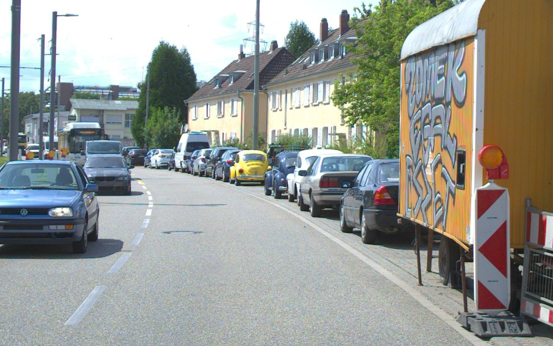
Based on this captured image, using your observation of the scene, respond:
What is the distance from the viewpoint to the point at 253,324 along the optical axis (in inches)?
417

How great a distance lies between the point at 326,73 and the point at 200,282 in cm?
6519

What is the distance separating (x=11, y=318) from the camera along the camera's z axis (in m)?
10.8

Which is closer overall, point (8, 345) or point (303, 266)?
point (8, 345)

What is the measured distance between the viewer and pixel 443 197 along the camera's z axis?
11951mm

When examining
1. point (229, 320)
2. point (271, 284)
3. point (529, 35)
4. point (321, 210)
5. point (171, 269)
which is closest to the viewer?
point (529, 35)

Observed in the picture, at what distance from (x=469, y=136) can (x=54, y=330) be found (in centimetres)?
402

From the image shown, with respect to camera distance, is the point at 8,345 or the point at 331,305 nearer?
the point at 8,345

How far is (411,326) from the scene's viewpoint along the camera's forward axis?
10509 millimetres

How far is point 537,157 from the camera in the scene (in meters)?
10.2

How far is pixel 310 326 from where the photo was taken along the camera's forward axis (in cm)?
1048

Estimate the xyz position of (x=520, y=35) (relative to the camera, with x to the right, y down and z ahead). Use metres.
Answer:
(2.06, -1.15, 10.15)

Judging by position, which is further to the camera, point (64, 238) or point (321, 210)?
point (321, 210)

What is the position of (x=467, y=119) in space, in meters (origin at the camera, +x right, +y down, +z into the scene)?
(1.69, -0.47, 10.63)

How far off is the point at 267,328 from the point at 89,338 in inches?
63.6

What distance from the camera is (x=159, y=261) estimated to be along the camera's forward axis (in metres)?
16.3

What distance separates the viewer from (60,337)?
32.3 ft

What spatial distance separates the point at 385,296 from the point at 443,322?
72.1 inches

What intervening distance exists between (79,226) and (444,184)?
7526 mm

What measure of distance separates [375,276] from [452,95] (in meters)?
3.41

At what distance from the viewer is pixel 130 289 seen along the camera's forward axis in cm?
1302

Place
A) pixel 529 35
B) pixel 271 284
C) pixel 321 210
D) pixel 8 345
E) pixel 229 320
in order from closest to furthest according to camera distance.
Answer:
1. pixel 8 345
2. pixel 529 35
3. pixel 229 320
4. pixel 271 284
5. pixel 321 210

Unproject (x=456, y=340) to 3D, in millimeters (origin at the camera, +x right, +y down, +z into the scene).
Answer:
(1473, 1356, 9828)
